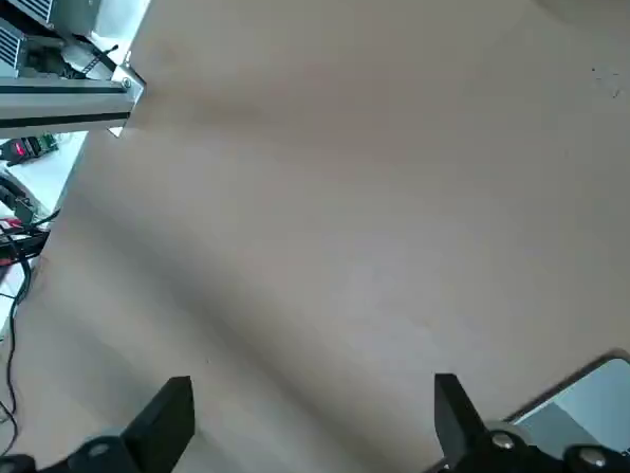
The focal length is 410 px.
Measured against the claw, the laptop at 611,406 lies right.
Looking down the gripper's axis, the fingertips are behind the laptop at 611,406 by 25.1 centimeters.
